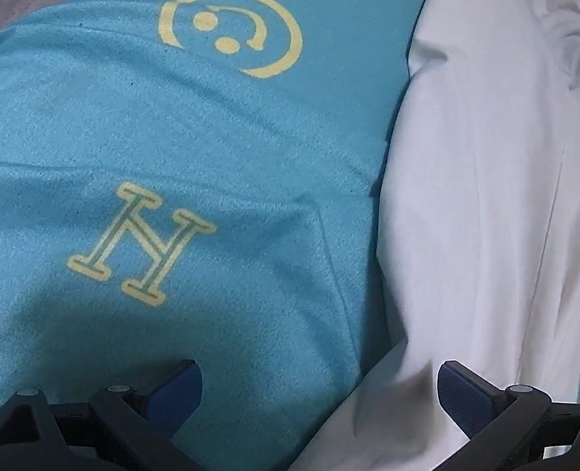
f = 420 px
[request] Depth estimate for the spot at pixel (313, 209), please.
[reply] 7.3 inches
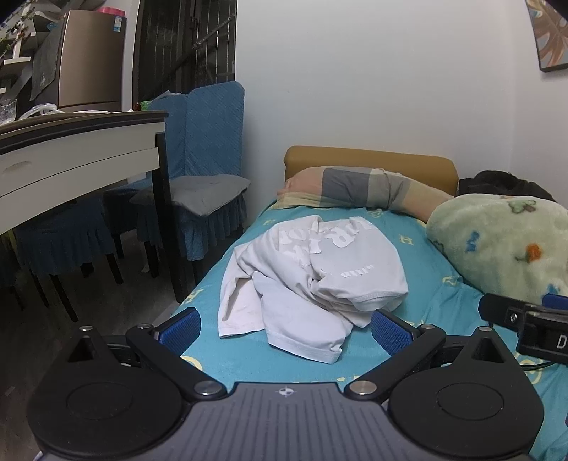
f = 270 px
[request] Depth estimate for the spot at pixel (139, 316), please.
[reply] 37.3 inches
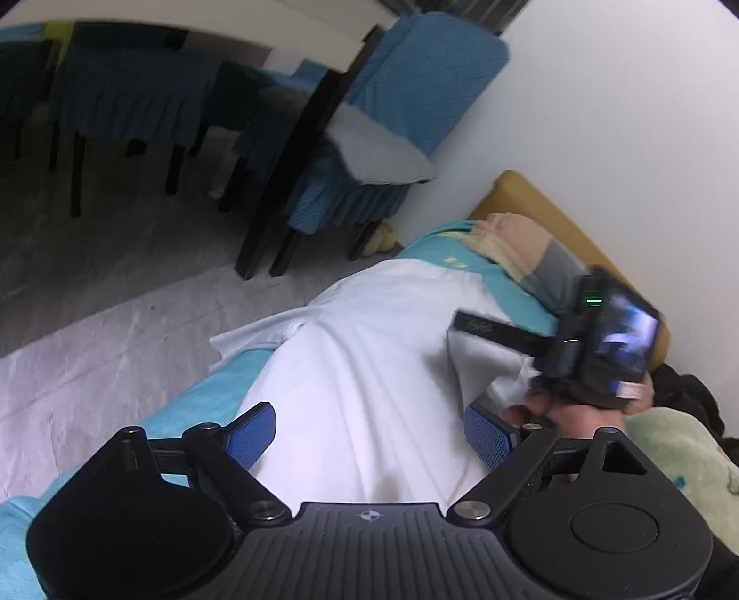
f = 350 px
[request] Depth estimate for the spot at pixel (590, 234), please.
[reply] 39.1 inches
